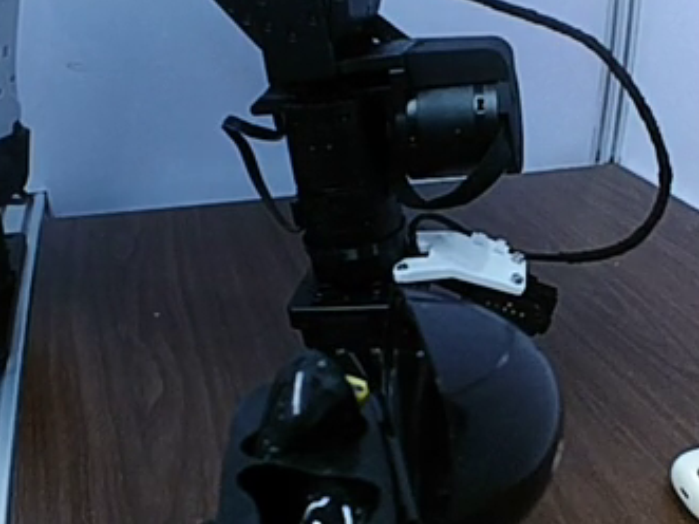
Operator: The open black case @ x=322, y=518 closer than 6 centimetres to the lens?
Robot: no
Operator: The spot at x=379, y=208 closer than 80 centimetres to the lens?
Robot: yes
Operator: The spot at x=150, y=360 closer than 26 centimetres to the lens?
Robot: no
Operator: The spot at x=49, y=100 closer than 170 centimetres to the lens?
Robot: yes
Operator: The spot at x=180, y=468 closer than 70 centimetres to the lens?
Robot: yes
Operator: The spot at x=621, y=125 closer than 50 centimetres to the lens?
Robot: no
